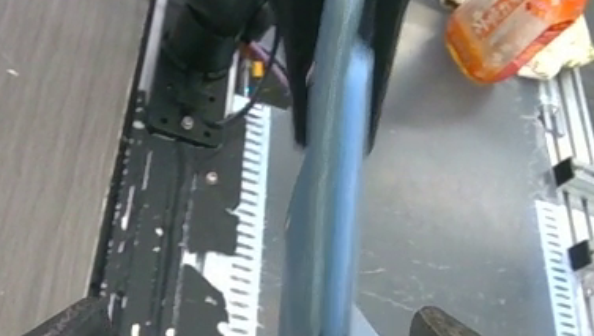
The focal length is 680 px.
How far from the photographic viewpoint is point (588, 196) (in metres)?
0.84

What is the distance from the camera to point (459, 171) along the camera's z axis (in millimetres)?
757

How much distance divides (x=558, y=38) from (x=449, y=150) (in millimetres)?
255

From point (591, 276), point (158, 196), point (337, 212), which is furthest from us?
point (591, 276)

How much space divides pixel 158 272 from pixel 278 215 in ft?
0.43

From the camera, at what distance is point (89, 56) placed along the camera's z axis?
1.985 ft

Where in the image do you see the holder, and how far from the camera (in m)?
(328, 242), 0.107 m

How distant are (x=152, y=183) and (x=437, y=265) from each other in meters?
0.29

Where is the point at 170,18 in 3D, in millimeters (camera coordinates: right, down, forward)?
(-120, -140, 654)

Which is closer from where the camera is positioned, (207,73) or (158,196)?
(158,196)

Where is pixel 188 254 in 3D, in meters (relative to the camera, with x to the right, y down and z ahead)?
(-0.089, 0.071, 0.546)

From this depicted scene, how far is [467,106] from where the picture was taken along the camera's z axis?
32.45 inches

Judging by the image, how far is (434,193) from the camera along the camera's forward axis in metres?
0.72

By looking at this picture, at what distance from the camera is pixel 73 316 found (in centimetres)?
12.7

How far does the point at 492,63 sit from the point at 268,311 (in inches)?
17.41

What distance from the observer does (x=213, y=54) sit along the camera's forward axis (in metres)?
0.61

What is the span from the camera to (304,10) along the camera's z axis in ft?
0.48

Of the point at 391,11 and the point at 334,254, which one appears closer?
the point at 334,254
